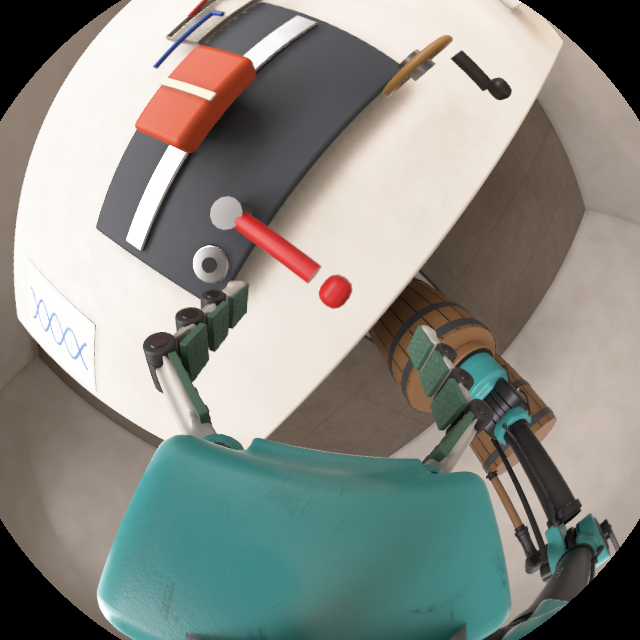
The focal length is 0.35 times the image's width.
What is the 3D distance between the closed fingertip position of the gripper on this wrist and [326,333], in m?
0.240

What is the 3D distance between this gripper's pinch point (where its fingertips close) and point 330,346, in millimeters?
256

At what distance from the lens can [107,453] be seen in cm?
134.7

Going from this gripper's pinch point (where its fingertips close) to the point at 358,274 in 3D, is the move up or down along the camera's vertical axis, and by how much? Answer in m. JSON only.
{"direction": "up", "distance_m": 0.070}

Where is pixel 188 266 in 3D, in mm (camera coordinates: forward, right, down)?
(277, -185, -75)

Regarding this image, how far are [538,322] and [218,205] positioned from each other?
8.112 feet

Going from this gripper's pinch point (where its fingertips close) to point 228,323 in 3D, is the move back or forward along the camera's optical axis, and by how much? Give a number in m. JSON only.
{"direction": "back", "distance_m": 0.030}

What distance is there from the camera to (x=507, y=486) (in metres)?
0.971

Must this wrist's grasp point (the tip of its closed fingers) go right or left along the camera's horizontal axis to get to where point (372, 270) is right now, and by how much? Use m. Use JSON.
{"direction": "right", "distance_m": 0.074}

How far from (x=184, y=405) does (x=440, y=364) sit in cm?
12.0

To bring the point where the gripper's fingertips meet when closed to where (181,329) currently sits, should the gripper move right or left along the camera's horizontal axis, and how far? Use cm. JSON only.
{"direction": "left", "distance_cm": 7.0}

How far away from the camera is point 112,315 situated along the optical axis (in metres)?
0.327

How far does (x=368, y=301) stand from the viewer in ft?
1.208

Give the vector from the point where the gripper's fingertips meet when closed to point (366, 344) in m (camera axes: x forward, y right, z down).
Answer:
(1.286, 0.291, 0.159)

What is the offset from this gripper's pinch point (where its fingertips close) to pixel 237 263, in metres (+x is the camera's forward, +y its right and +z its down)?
(0.135, -0.119, -0.074)

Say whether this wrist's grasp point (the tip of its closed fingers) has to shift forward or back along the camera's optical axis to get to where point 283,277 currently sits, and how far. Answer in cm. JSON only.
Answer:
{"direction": "forward", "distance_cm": 18.8}

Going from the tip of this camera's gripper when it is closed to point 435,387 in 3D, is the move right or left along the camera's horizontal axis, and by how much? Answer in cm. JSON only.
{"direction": "right", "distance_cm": 5.6}

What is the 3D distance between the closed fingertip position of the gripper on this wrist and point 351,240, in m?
0.212

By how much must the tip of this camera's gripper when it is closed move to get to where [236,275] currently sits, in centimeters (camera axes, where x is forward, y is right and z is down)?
(14.8, -12.5, -6.1)

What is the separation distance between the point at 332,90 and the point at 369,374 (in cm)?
156.5
